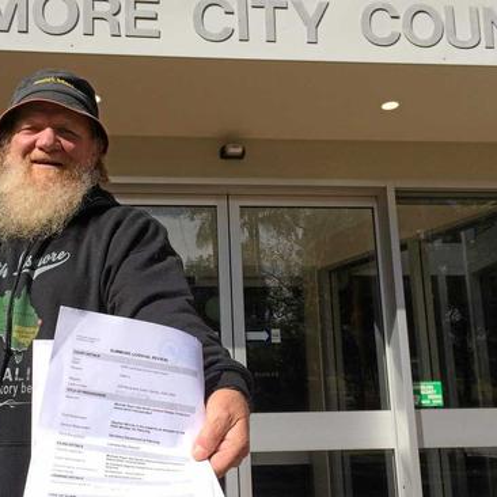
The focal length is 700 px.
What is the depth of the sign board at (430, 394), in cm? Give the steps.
Opposite edges: (413, 394), (443, 394)
Real span ~ 22.0 cm
Span in the image = 443 - 413 = 30 px
Depth = focal length * real span / span in the image = 700 * 22.0 / 30 = 513.3 cm
